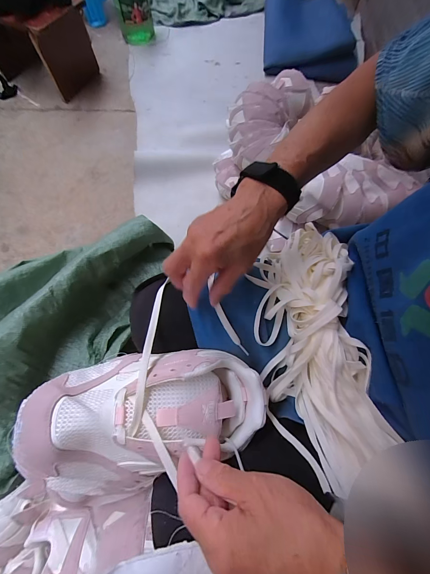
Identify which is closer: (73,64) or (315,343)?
(315,343)

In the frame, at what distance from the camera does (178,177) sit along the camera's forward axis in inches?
37.81

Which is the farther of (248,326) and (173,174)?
(173,174)

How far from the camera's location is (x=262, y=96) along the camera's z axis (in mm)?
710

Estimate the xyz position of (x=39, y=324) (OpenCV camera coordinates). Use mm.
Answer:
(-358, 75, 556)

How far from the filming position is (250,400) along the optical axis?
310 mm

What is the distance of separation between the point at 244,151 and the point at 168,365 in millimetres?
629

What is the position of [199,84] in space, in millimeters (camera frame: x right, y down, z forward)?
(-73, -937, 1228)

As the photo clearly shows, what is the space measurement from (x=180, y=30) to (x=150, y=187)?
1.182 metres

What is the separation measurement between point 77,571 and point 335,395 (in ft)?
1.552

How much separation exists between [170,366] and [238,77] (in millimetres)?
1458

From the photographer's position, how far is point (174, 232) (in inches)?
36.29

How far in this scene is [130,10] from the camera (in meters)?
1.284

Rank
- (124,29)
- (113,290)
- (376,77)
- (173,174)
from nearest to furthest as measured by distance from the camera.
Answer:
(376,77)
(113,290)
(173,174)
(124,29)

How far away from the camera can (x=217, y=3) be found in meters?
1.517

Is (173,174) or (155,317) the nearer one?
(155,317)

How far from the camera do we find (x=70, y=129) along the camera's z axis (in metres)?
1.106

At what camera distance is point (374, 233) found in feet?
0.939

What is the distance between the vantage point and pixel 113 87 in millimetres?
1240

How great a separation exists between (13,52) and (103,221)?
1.006 m

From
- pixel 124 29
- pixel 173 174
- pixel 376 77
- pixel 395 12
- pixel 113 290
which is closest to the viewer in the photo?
pixel 376 77

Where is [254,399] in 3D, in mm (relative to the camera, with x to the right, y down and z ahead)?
(45, 126, 308)

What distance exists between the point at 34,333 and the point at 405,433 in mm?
626
